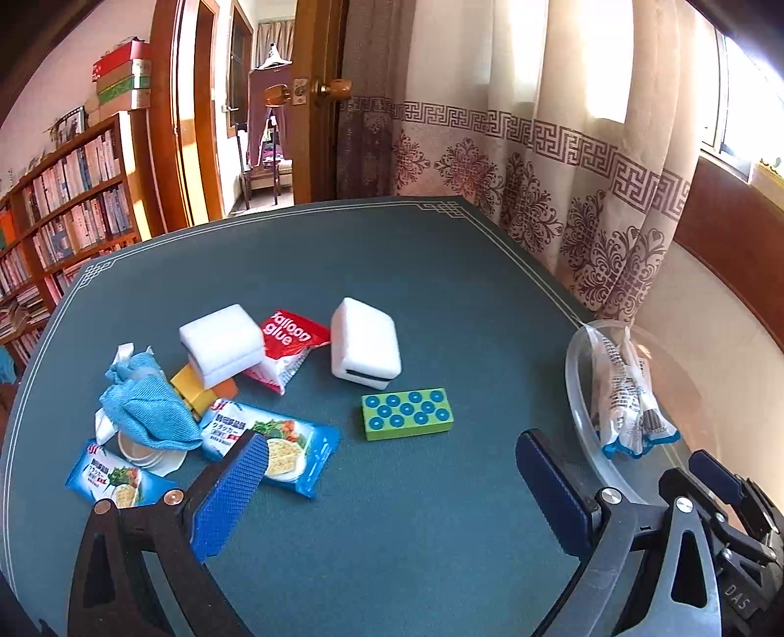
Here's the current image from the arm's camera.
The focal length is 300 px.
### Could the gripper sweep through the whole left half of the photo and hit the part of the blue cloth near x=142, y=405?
yes

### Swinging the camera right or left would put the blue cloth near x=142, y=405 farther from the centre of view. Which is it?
right

